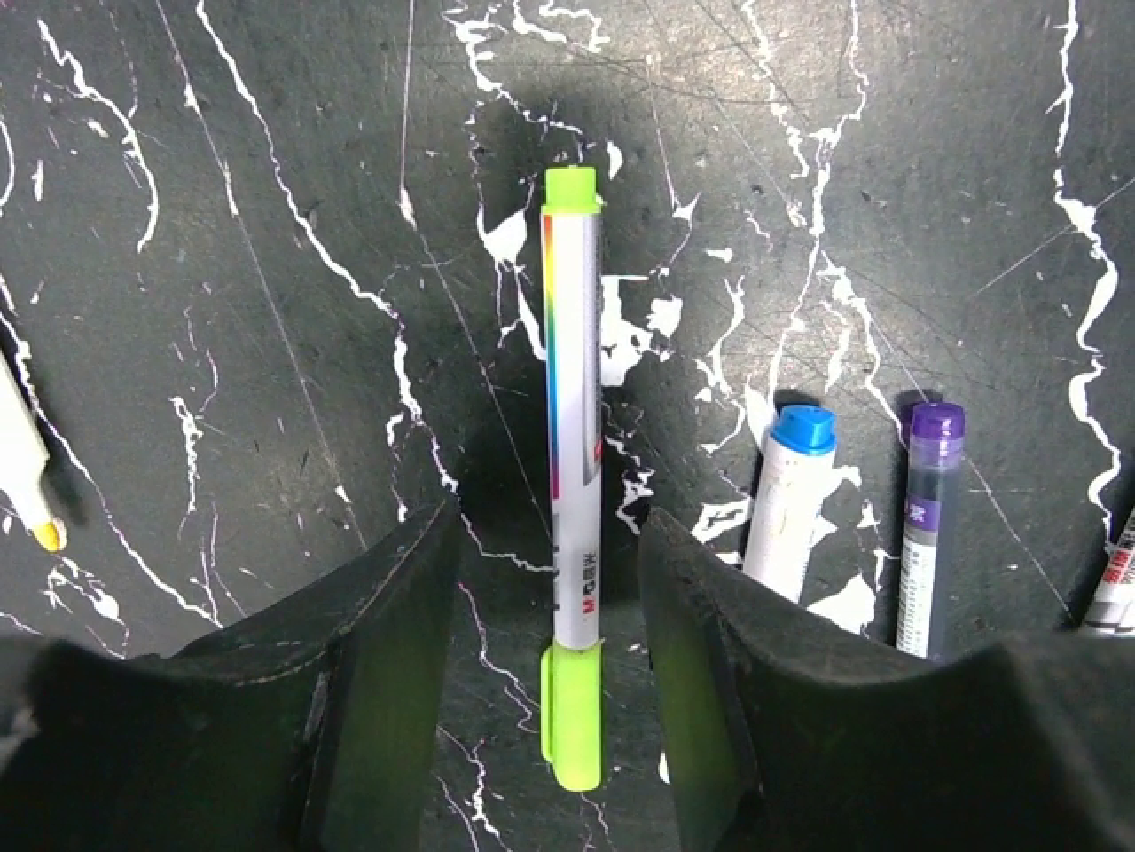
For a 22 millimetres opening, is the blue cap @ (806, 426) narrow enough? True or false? true
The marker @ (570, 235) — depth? 122 millimetres
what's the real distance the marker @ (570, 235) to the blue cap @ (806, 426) 58 millimetres
